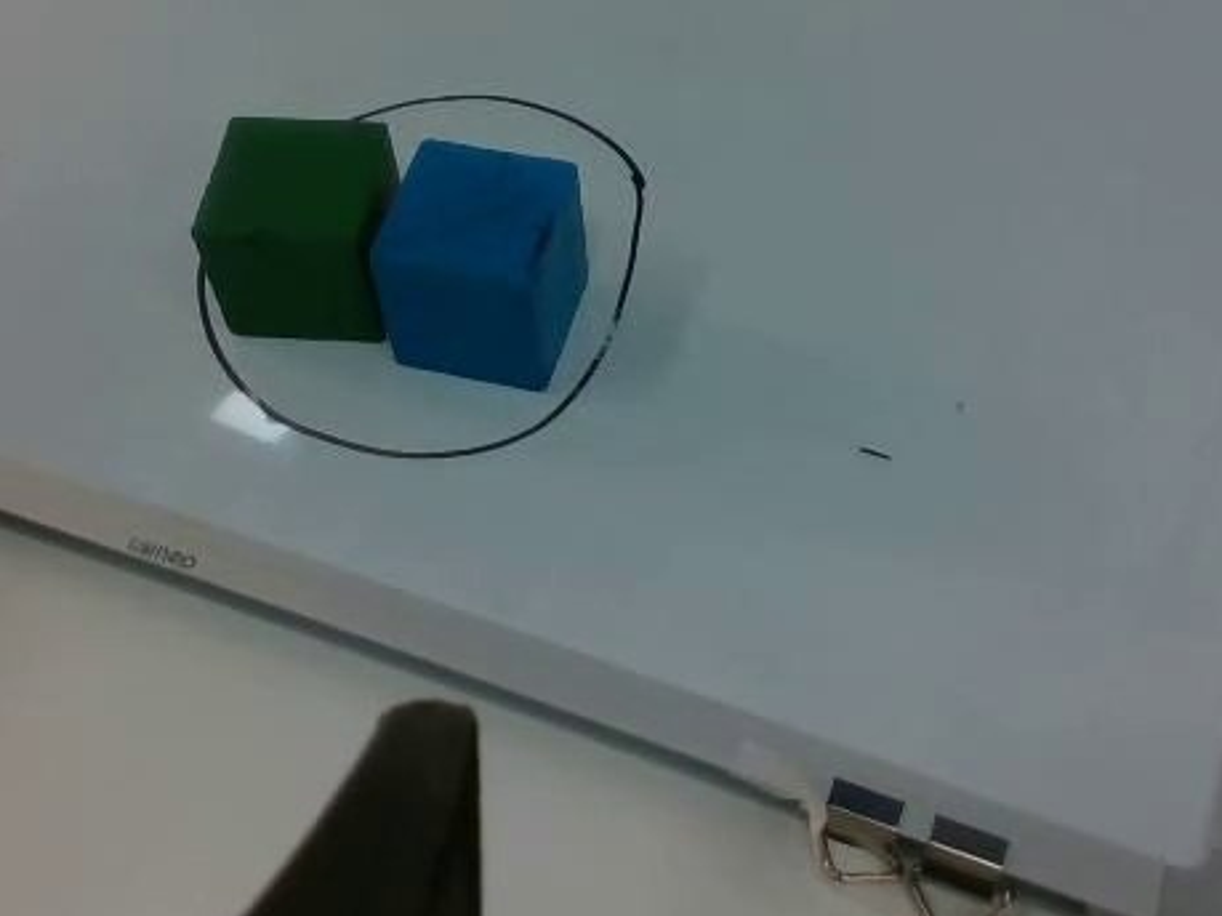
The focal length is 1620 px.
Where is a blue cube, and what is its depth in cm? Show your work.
Position in the image: (483, 259)
Edges: (460, 376), (499, 151)
Span in pixels = √((499 − 460)² + (376 − 151)²) = 228 px
True span ≈ 6.9 cm
Depth = focal length × true span / span in pixels = 1620 × 6.9 / 228 = 49.0 cm
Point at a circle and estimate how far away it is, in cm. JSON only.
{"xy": [395, 446], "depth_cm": 48.3}
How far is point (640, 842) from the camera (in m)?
0.402
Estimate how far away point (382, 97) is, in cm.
58.3
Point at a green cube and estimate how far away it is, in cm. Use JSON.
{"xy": [299, 222], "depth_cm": 47.2}
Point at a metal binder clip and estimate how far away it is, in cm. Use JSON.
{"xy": [914, 872], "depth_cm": 39.3}
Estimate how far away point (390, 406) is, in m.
0.493
